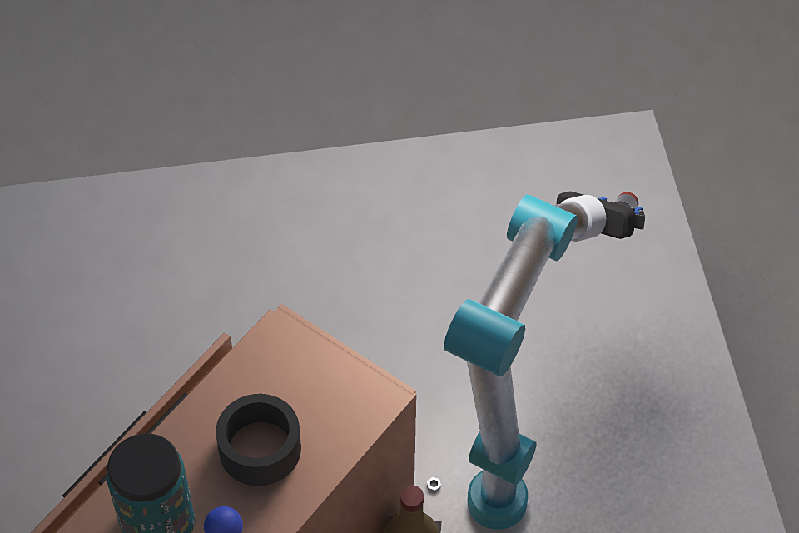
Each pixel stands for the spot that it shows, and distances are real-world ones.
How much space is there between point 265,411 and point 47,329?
2.421 ft

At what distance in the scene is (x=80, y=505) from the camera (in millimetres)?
2225

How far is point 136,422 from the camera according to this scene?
233.8 centimetres

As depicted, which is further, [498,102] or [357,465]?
[498,102]

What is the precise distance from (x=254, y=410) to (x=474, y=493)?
529mm

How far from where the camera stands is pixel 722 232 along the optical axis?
3.899 meters

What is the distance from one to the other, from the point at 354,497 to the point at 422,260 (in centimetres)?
71.9

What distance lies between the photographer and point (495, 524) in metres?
2.475

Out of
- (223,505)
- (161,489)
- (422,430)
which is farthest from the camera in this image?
(422,430)

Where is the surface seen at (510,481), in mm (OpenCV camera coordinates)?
(155, 301, 2371)

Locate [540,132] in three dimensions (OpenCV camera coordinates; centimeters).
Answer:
(24.4, -23.1, 292.8)

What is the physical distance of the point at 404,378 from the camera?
2641 mm

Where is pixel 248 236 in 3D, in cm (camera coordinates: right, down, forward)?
(-24.9, -5.0, 279.8)

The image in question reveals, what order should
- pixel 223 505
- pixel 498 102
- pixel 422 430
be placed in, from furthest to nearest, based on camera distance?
pixel 498 102 > pixel 422 430 > pixel 223 505

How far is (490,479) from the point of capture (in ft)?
7.912

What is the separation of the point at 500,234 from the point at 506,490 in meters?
0.527

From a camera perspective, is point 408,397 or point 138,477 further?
point 408,397

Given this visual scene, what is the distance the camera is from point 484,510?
8.107ft

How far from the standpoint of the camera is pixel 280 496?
6.680 feet

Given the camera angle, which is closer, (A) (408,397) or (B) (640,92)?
(A) (408,397)

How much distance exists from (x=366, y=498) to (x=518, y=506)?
379 millimetres

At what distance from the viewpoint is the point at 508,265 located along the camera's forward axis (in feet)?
6.949

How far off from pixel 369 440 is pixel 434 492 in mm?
471
